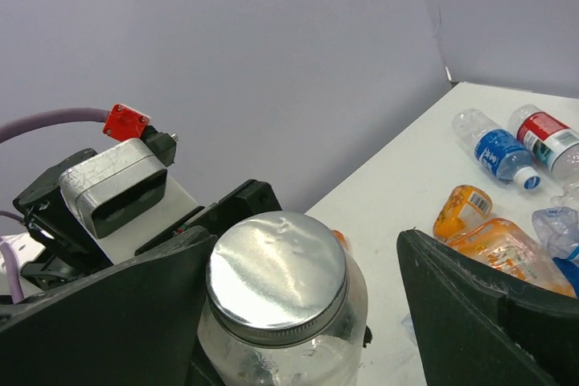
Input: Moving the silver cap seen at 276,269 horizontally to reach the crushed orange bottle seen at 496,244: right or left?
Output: right
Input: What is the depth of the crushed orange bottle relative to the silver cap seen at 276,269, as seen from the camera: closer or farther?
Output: farther
